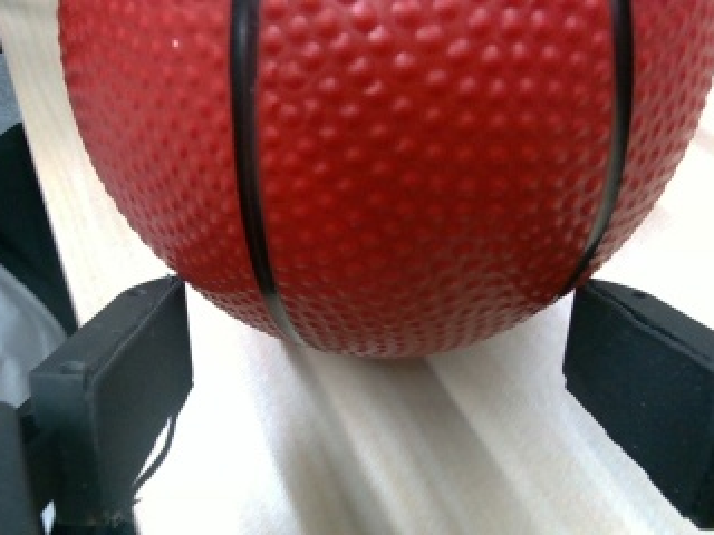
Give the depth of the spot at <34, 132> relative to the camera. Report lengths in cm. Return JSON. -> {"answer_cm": 21}
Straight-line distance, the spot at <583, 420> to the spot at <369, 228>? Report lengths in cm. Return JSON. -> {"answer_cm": 10}
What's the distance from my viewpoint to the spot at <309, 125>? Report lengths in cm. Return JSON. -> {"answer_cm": 5}
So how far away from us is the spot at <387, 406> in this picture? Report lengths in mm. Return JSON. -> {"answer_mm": 138}
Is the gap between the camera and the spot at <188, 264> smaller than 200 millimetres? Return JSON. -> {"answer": true}
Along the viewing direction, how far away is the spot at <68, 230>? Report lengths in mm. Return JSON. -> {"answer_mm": 181}
